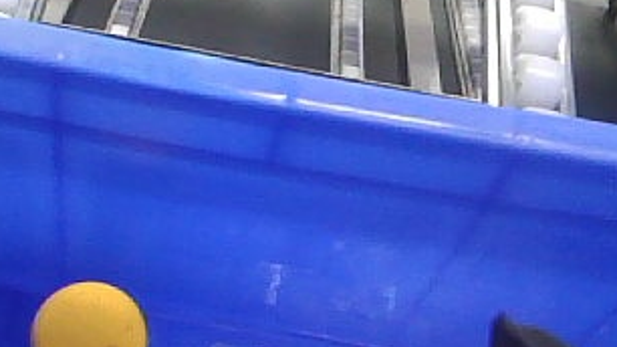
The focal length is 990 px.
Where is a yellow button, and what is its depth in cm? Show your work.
Pixel: (91, 329)
Endpoints: (31, 338), (146, 338)
Size in pixels = 146 - 31 = 115 px
Real size: about 3.8 cm
Distance = focal length * real size / size in pixels = 990 * 3.8 / 115 = 32.7 cm
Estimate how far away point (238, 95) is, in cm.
29.2
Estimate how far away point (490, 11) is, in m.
0.57
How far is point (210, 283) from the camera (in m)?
0.39
